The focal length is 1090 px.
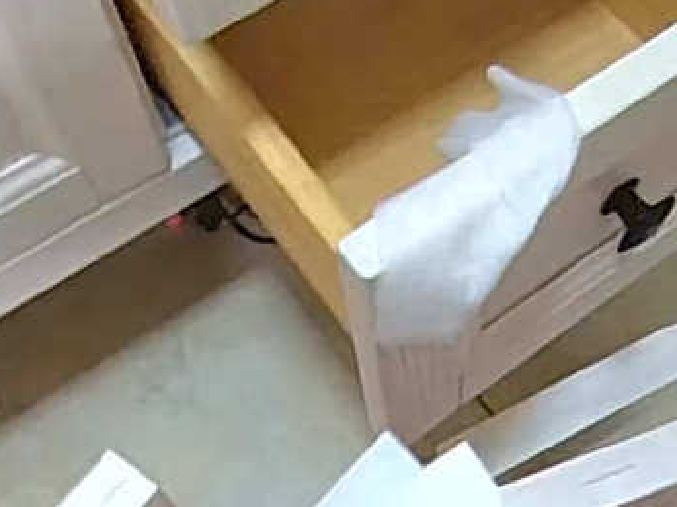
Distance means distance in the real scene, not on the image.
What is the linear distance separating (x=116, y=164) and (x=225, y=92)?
12.8cm

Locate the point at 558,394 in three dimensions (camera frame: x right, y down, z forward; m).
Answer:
(0.135, 0.086, 0.659)

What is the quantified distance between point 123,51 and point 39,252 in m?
0.139

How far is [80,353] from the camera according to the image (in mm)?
826

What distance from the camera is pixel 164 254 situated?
2.791 feet

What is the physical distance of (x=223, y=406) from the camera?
2.599ft

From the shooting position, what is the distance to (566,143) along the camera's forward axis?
15.35 inches

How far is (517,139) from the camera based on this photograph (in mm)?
390

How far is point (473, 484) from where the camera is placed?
323 millimetres

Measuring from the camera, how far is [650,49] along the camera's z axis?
41.1cm

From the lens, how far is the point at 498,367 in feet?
1.777

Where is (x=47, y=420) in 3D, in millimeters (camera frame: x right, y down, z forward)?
(-201, 116, 806)

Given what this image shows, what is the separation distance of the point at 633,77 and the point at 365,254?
12.4 cm

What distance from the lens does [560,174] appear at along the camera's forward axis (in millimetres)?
387

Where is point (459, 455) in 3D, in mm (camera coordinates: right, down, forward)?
(36, 60, 325)
